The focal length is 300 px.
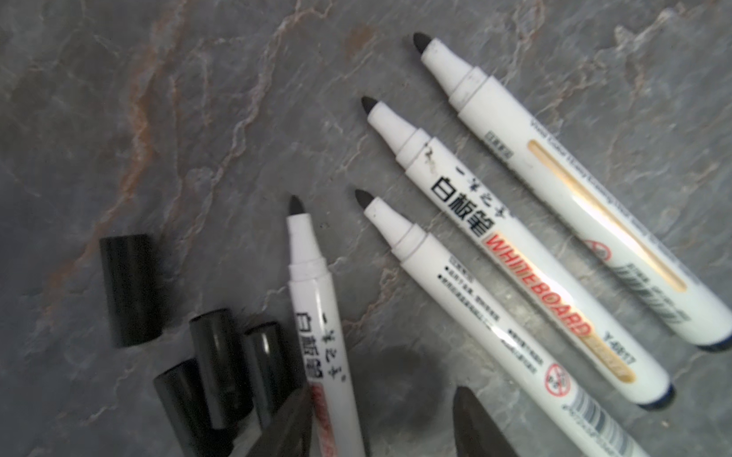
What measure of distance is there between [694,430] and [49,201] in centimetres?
23.9

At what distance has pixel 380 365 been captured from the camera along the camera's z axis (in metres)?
0.105

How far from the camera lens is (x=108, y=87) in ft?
0.359

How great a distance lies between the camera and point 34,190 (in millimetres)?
114

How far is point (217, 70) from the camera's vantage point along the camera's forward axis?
105 mm

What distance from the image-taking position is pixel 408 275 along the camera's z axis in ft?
0.338

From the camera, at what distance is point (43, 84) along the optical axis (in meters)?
0.112

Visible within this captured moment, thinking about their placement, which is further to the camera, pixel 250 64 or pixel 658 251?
pixel 250 64

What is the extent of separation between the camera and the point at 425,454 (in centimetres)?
10.6

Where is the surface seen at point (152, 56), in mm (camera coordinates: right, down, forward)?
(-73, -55, 107)

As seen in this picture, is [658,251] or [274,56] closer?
[658,251]

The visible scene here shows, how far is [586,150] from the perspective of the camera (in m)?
0.095

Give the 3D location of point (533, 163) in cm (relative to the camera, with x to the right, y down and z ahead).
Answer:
(4.9, -1.8, 8.7)

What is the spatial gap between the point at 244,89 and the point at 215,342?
0.079 metres

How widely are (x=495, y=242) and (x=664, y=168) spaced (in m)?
0.061
